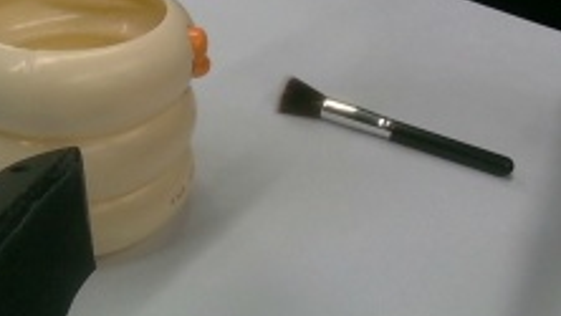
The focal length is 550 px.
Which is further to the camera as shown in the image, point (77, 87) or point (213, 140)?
point (213, 140)

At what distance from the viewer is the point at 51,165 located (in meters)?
0.083

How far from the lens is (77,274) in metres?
0.086

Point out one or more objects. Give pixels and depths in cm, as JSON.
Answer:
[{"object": "black-handled makeup brush", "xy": [392, 127], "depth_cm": 33.5}, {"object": "cream ringed cup", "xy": [64, 102], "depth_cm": 18.5}]

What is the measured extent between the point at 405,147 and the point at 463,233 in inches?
2.83

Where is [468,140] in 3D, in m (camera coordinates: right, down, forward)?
(0.121, -0.012, 0.351)

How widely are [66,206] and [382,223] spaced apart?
216 millimetres

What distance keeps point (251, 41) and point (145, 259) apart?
8.83 inches

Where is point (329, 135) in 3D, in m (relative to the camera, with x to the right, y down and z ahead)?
(0.030, -0.014, 0.336)

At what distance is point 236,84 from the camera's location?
37.0 cm

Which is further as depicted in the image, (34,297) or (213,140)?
(213,140)

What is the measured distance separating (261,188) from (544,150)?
0.190 metres

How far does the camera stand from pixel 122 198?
225 millimetres

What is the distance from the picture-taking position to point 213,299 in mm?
233

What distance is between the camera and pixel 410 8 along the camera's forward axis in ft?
1.674

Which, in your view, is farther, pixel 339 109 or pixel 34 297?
pixel 339 109

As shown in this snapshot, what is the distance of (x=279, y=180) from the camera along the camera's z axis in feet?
0.977

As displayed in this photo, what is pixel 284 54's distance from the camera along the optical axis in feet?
1.345
